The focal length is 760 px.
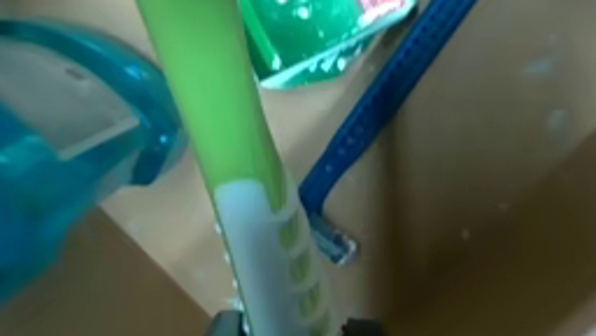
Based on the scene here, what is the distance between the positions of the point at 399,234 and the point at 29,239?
0.466 feet

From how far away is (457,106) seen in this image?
25.0cm

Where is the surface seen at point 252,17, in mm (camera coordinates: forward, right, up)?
(223, -14, 45)

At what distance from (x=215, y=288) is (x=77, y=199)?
0.374 ft

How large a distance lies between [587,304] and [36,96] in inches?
5.38

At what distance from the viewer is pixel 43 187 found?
0.518ft

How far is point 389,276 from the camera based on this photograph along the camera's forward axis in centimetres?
26.6

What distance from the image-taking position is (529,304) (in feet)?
0.645

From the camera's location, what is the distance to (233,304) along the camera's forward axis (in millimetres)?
278

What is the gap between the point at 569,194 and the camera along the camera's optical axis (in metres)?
0.233

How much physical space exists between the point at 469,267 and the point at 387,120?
0.055 meters

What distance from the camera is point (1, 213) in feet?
0.471

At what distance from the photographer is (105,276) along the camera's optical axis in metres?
0.248

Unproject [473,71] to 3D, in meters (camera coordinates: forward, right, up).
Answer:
(0.246, 0.057, 0.032)

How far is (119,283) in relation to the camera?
9.92 inches

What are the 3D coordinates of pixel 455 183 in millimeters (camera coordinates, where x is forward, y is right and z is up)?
(256, 52, -5)
